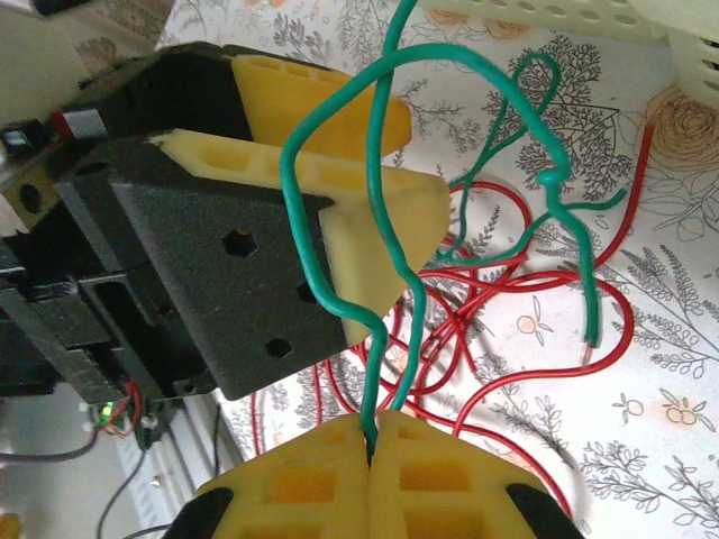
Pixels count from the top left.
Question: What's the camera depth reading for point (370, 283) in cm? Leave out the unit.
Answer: 9

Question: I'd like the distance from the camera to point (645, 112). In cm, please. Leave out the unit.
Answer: 18

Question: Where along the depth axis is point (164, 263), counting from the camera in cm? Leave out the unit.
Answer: 8

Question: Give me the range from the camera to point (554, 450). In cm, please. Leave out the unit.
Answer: 19

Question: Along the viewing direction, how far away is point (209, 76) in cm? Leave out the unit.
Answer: 14

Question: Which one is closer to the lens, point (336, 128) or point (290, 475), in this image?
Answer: point (290, 475)

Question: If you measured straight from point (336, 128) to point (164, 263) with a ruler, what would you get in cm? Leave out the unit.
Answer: 9

